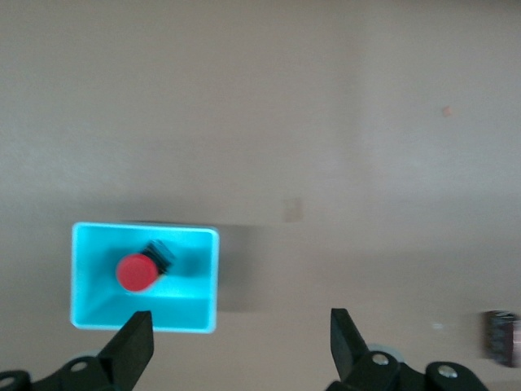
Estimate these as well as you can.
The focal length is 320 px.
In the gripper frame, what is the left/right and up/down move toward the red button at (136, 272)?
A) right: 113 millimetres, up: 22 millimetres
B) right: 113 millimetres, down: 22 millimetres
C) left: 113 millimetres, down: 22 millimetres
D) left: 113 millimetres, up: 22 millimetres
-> C
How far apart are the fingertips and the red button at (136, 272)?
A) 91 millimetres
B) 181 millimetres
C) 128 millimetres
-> B
